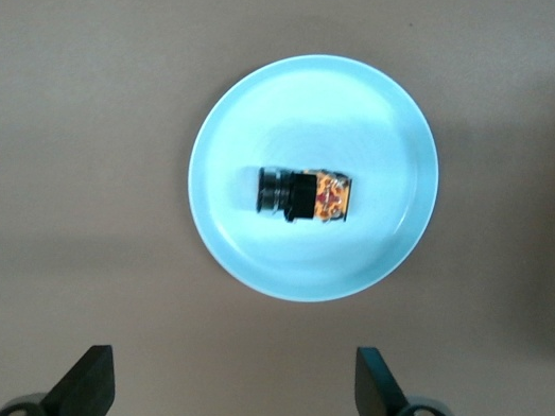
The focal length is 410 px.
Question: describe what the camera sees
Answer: A light blue round plate on a plain grey-brown surface holds a small black and orange part, with two dark gripper fingers at the bottom edge.

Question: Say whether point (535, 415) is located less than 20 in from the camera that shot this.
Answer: yes

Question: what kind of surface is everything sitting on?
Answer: plain grey-brown surface

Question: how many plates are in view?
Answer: just one

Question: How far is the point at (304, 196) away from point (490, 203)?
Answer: 6.3 in

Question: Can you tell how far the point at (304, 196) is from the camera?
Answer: 11.7 in

